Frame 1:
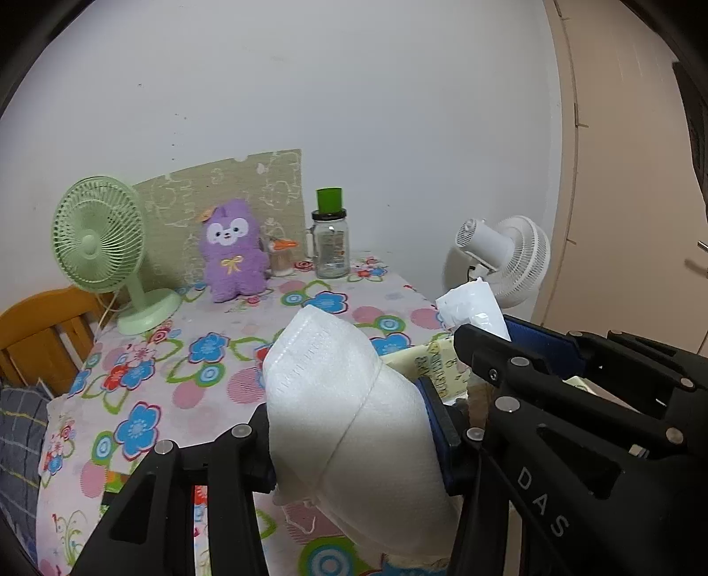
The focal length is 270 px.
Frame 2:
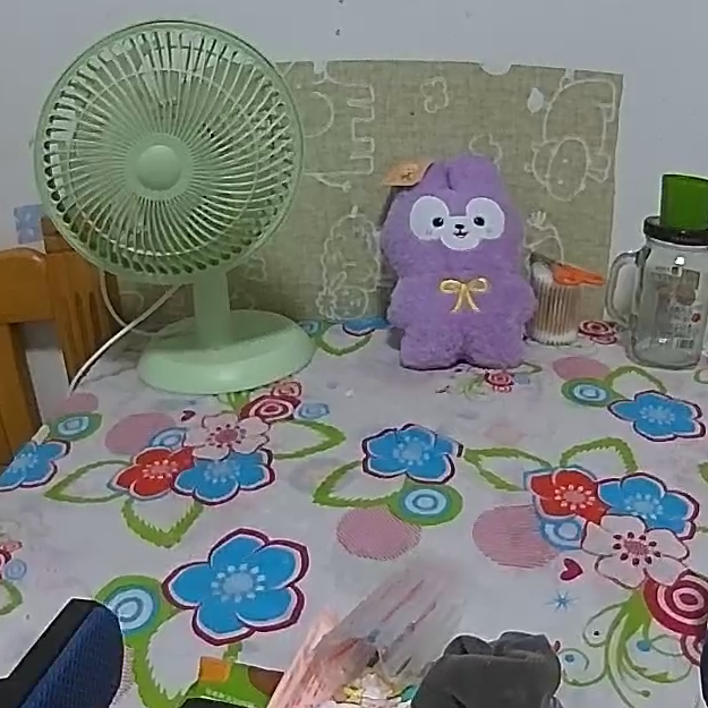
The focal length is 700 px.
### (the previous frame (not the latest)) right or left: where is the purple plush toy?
left

